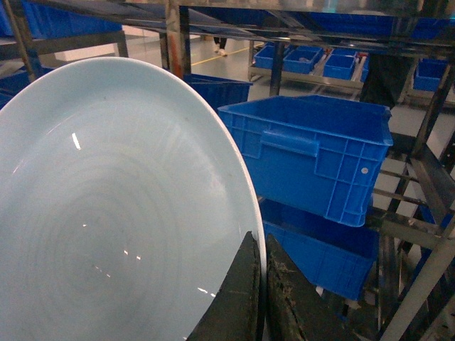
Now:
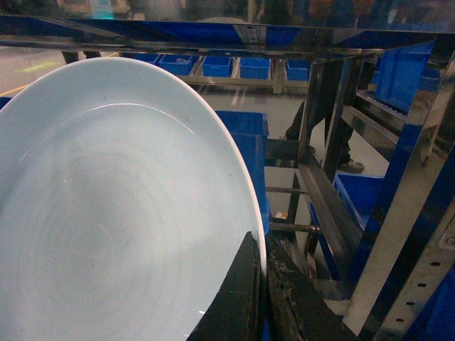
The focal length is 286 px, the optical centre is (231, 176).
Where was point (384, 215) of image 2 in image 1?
out of view
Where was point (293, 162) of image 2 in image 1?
[405, 155]
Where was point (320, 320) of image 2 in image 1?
on the gripper
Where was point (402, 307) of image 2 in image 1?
out of view
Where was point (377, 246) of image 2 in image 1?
out of view
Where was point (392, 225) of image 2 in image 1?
out of view
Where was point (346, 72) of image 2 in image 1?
out of view
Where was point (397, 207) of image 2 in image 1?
out of view
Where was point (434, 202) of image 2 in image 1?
out of view
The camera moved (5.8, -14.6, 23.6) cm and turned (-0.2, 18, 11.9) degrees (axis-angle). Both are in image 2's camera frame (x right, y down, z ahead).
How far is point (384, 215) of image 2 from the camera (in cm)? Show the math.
Same point in image 1: out of view, so can't triangulate
Estimated depth ≈ 36.2 cm
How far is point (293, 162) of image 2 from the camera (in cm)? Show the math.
Same point in image 1: (405, 155)
Lens distortion: small
Without the rotation = (405, 155) rotated by (0.2, -18, -11.9) degrees = (292, 134)
Shift in y = 134 - 162 = -28 px
Pixels from centre = 134 - 176 = -42 px
Depth = (focal length × move down - pixels from centre × move ahead) / shift = (286 × (-14.6) - (-42) × 23.6) / (-28) = (-4175.6 - (-991.2)) / (-28) = -3184.4 / (-28) = 113.7 cm
